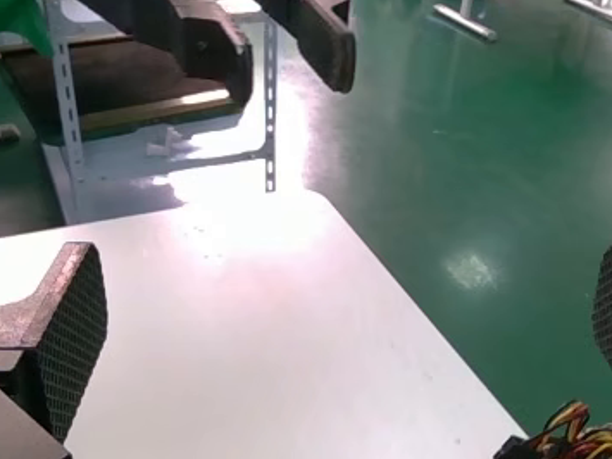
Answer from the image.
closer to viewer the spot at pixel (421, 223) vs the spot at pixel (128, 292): spot at pixel (128, 292)
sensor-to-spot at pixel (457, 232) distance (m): 2.22
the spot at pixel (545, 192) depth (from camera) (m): 2.40
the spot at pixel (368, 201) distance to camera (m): 2.35
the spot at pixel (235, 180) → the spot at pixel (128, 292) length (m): 0.94
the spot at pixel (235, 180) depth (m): 1.84
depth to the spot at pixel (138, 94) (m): 1.86
